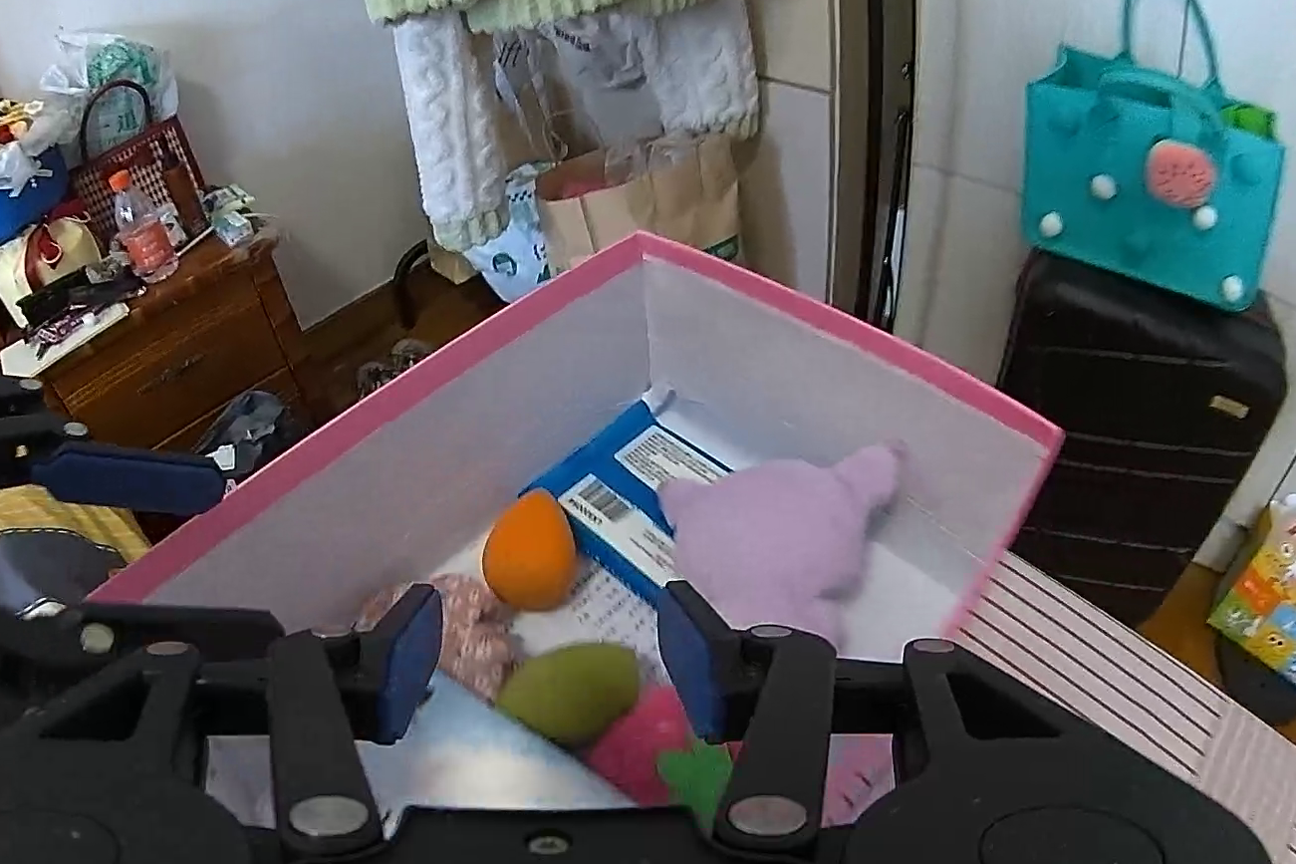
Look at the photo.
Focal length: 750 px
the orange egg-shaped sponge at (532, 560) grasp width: 4.2 cm.
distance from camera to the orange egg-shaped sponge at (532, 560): 29.6 cm.
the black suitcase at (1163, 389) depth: 57.4 cm.
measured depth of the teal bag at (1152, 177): 49.2 cm.
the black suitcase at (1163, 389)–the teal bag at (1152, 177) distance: 22.2 cm.
